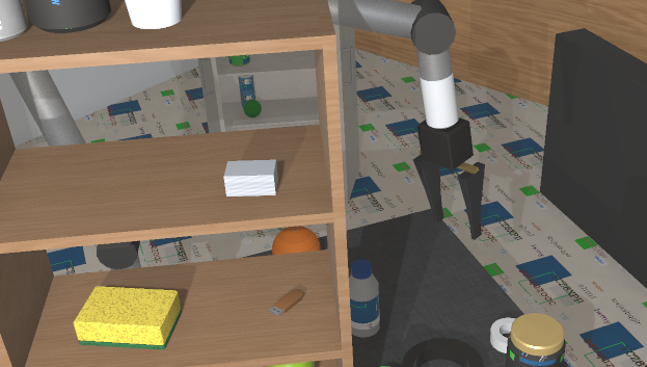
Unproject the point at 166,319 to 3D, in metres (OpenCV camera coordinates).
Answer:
(-0.177, 0.154, 0.935)

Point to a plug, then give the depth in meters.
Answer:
[287, 303], 0.978 meters

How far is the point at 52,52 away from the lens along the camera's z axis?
0.718 meters

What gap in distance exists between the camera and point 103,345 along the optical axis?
944 millimetres

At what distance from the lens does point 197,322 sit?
970 millimetres

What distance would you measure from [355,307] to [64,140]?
0.461 m

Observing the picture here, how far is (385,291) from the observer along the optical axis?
4.275 ft

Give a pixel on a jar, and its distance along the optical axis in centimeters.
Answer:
[534,350], 98.9 centimeters

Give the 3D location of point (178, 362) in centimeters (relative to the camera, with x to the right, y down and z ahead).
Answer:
(-16.1, 19.8, 91.6)

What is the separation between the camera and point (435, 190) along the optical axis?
4.067 ft

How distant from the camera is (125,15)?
2.585ft

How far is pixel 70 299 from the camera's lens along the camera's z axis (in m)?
1.021

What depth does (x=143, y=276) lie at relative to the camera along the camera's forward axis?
1053 millimetres
